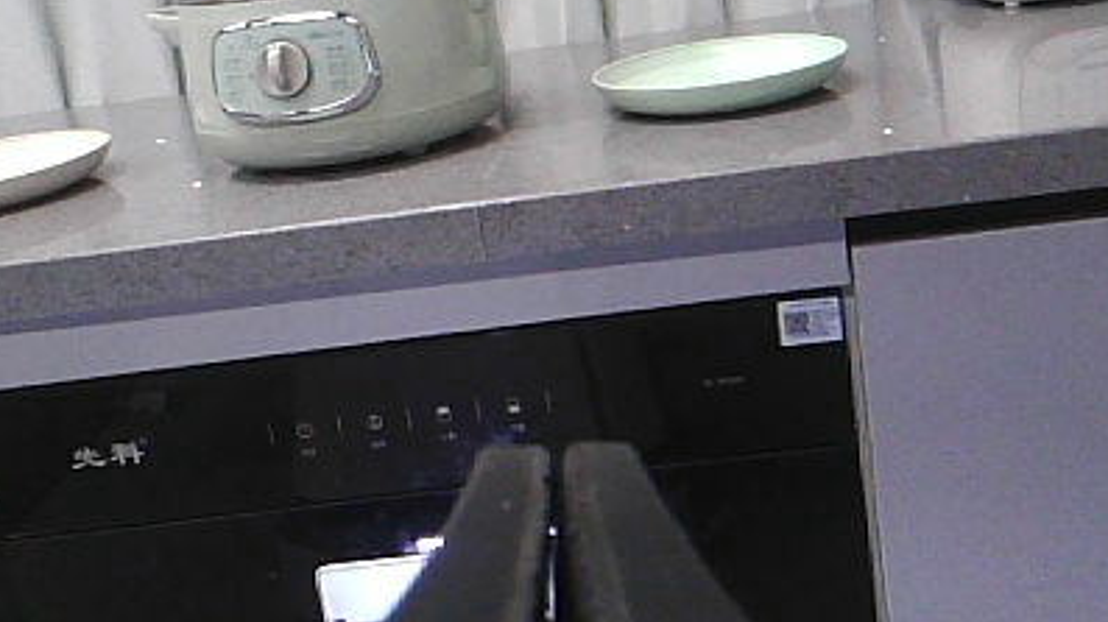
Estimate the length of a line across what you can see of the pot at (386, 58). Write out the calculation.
Actual size ≈ 23.4 cm
Edges: (189, 90), (500, 41)
Size in pixels = sqrt((500 - 189)^2 + (90 - 41)^2) = 315 px
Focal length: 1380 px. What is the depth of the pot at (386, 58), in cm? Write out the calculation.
Depth = focal length * actual size / size in pixels = 1380 * 23.4 / 315 = 102.5 cm
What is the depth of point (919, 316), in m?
0.888
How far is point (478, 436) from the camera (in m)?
0.930
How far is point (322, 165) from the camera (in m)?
1.007
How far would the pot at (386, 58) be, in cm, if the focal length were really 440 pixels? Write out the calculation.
Depth = focal length * actual size / size in pixels = 440 * 23.4 / 315 = 32.7 cm
